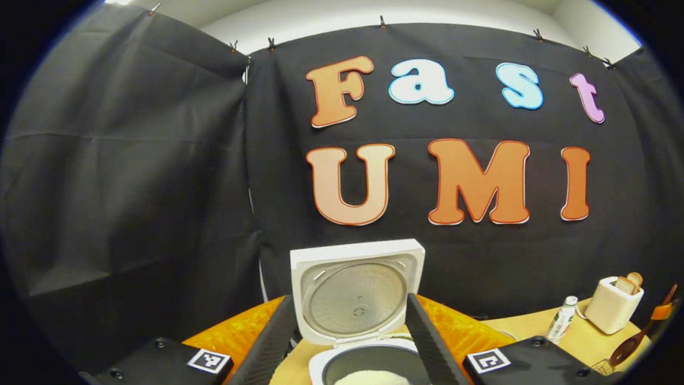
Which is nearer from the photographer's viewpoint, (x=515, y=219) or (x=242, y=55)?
(x=515, y=219)

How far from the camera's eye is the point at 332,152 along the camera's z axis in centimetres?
83.2

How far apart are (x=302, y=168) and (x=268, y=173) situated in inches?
5.80

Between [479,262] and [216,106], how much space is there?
1164mm

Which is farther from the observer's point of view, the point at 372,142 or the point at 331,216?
the point at 331,216

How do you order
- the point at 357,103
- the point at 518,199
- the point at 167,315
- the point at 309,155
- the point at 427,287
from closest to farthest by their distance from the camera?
the point at 167,315, the point at 518,199, the point at 427,287, the point at 357,103, the point at 309,155

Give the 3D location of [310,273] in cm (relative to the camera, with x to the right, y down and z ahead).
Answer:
(-4.8, 13.7, 33.5)

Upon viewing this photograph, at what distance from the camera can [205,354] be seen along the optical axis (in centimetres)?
6.2

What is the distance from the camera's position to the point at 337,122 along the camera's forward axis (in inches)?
32.37

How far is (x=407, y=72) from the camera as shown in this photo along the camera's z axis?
74.1cm

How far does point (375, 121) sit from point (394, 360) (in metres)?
0.791

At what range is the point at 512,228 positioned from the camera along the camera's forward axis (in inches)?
24.91

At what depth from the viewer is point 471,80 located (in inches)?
26.18

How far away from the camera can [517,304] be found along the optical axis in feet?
1.986

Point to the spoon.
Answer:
[628,350]

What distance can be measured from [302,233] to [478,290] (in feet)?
2.342

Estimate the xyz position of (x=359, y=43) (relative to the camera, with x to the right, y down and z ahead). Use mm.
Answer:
(65, -701, 791)

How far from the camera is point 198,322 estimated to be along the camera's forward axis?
1.883ft
